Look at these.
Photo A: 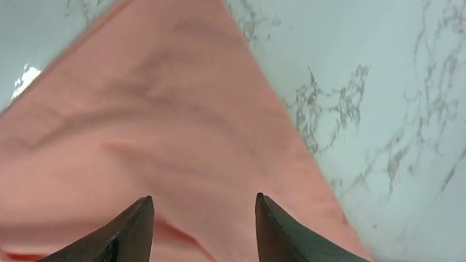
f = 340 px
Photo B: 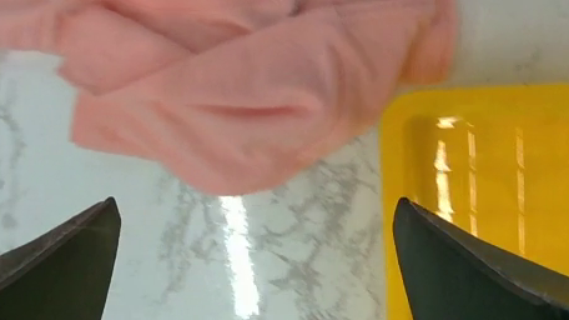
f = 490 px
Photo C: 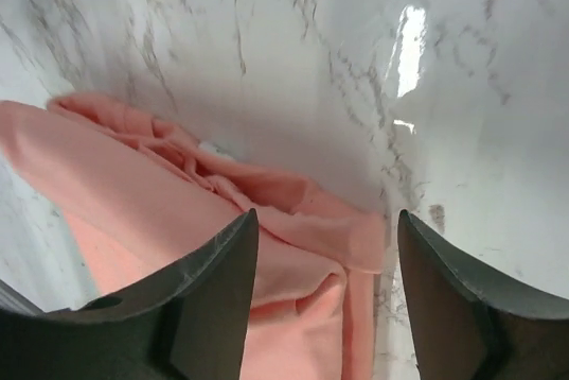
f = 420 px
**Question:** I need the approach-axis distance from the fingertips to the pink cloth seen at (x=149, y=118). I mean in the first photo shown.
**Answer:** 9.1 centimeters

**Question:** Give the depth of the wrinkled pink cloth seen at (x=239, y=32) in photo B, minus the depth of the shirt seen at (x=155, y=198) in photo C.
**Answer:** 7.8 centimeters

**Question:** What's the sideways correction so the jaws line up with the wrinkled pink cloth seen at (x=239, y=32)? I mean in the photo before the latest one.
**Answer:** 1.0 centimeters to the left

